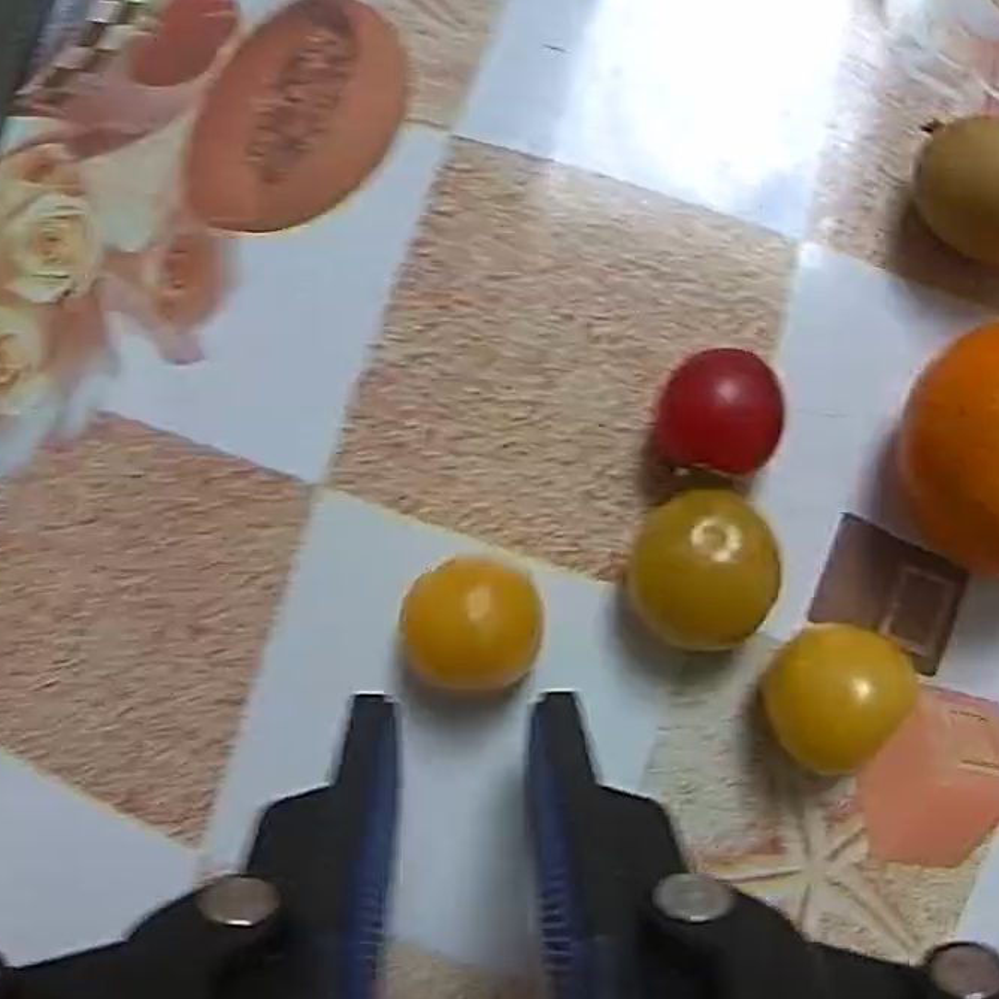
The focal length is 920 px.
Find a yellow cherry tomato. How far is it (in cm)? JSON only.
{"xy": [707, 556], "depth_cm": 12.3}
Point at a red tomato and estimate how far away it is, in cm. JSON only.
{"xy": [723, 408], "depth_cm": 12.7}
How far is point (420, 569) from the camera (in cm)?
14.6
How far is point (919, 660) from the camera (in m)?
0.135
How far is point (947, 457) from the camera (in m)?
0.116
